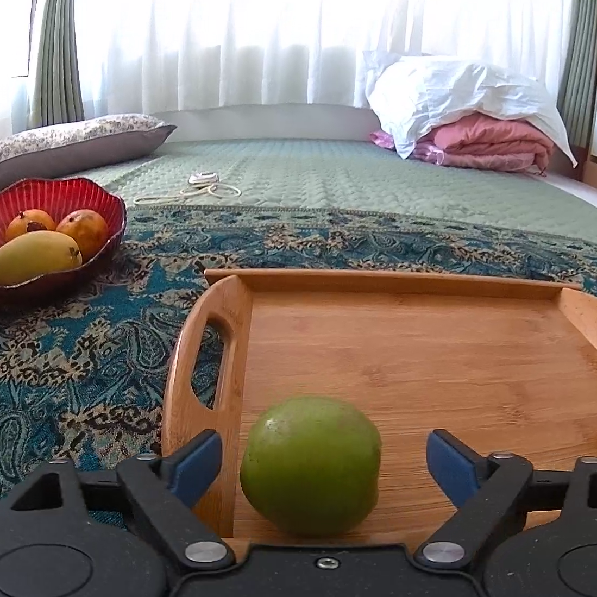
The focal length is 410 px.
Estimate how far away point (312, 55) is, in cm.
128.2
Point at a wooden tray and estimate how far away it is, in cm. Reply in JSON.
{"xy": [416, 342], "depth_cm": 29.2}
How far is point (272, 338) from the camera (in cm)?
28.6
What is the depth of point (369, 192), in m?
0.758
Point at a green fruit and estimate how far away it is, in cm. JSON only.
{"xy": [310, 465], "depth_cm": 13.6}
